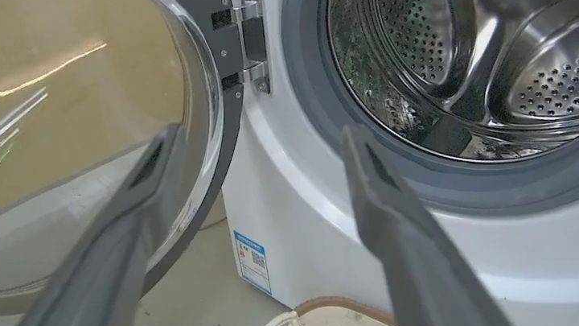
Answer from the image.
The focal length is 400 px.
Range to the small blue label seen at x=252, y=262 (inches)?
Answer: Approx. 28in.
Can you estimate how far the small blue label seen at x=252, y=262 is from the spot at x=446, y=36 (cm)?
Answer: Approx. 53cm.
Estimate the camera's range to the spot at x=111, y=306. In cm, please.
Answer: Approx. 7cm.
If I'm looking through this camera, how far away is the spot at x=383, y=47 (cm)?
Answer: Approx. 79cm.
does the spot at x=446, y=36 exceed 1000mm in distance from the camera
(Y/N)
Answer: N.
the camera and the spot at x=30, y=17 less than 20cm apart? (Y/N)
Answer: N.
